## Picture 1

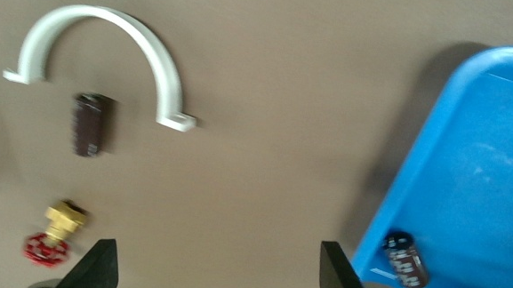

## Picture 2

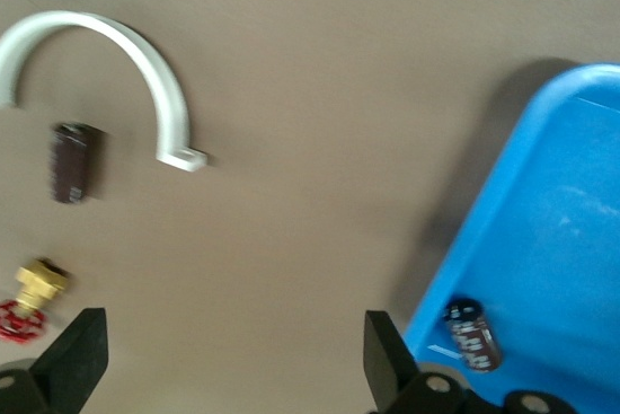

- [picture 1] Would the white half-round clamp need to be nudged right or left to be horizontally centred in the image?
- right
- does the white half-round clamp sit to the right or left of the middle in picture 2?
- left
